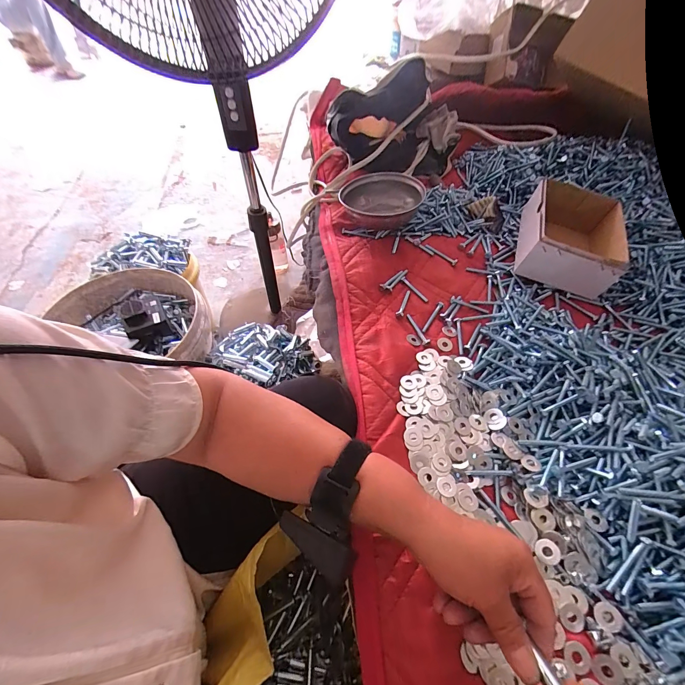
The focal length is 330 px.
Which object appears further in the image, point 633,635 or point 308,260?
point 308,260

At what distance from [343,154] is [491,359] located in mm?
509

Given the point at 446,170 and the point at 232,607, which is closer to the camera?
the point at 232,607

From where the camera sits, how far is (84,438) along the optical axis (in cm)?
21.8

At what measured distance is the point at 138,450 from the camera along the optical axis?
261mm

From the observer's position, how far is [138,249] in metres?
0.764

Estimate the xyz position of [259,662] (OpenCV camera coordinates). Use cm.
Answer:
(-7.8, 29.9, 30.8)

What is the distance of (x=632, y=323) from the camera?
50.7 cm

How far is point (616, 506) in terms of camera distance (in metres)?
0.332

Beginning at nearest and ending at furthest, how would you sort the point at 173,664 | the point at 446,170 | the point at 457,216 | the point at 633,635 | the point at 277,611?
the point at 173,664 → the point at 633,635 → the point at 277,611 → the point at 457,216 → the point at 446,170

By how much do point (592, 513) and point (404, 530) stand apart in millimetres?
227

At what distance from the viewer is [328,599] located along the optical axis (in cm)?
46.6

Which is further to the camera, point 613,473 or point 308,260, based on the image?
point 308,260

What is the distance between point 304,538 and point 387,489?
0.086 metres

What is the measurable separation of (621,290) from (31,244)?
1597 millimetres

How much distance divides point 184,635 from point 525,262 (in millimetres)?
577

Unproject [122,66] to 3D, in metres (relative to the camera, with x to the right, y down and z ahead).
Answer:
(-0.791, -0.990, 1.183)

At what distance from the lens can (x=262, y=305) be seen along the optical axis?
107.8 cm

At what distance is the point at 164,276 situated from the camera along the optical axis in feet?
2.253

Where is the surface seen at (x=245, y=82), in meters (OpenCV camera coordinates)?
(-0.120, -0.321, 0.407)

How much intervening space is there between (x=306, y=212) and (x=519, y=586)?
65.3 cm

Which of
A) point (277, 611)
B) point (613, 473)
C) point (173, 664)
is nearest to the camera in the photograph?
point (173, 664)

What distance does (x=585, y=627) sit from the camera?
0.292 m
